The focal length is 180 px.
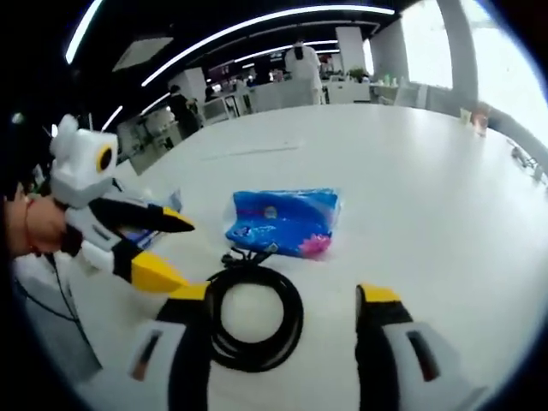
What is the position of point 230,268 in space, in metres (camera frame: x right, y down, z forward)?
(-0.054, 0.064, 0.177)

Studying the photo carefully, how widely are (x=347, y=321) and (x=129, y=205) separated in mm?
255

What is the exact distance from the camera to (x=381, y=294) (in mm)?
87

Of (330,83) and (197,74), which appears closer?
(330,83)

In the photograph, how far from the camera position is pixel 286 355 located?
10.8 cm

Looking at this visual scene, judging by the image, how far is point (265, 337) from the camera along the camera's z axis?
0.423 feet

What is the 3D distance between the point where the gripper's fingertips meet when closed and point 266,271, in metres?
0.05

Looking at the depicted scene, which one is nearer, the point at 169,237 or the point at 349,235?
the point at 349,235

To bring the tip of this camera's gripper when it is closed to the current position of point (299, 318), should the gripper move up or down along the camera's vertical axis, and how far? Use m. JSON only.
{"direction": "down", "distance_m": 0.037}

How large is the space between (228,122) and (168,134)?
3965 mm

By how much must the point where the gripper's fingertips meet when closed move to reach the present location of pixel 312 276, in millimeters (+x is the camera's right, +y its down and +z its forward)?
(19, 14, 41)

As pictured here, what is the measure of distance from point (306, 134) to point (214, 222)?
36.2 cm

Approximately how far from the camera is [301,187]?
0.29 metres

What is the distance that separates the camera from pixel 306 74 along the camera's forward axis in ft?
6.18

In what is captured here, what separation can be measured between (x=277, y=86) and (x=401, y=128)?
3.289ft

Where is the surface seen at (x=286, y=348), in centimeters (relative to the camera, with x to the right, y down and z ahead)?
(0.4, 11.2, 11.1)

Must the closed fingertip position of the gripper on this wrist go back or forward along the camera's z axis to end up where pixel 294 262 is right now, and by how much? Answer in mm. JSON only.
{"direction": "forward", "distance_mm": 59}

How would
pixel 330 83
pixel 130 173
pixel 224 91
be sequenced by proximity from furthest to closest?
pixel 224 91 > pixel 330 83 > pixel 130 173

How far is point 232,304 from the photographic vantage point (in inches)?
6.30

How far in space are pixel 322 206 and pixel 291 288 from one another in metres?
0.10

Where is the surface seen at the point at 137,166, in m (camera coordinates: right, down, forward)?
(-4.051, -1.167, 3.744)

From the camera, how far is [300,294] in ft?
0.52

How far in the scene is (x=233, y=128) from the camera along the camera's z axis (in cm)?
74.4

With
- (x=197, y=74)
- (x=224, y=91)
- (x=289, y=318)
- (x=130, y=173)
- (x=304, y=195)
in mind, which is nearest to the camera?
(x=289, y=318)

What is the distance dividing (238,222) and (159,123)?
5803mm

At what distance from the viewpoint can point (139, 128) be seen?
368.8 centimetres
